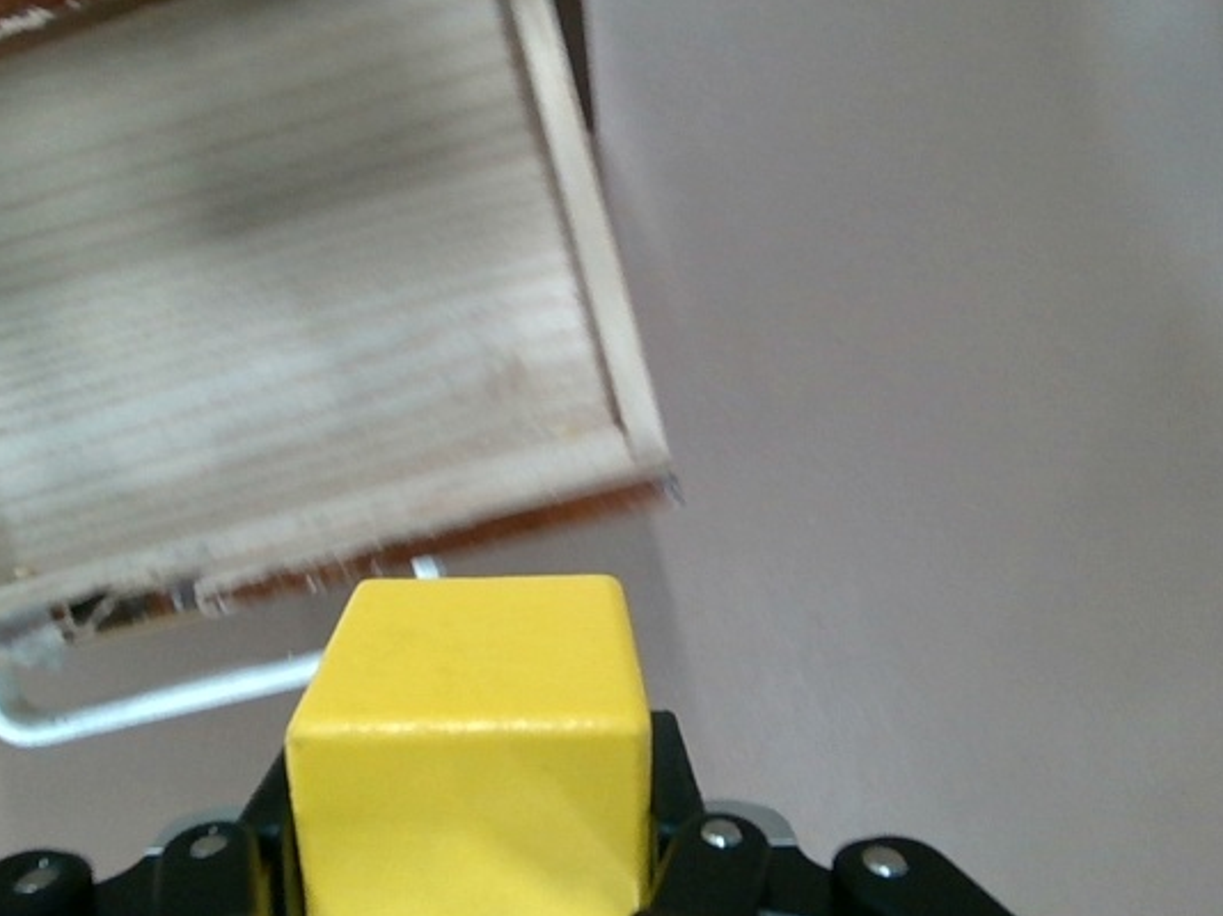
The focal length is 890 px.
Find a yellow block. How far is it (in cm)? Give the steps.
Location: (472, 761)
Edges: (289, 777), (649, 777)
Size in pixels = 649 − 289 = 360 px
True size ≈ 5.1 cm
Depth = focal length × true size / size in pixels = 890 × 5.1 / 360 = 12.6 cm
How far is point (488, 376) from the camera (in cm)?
30.9
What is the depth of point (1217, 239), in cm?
40.0
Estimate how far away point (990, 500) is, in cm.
40.7
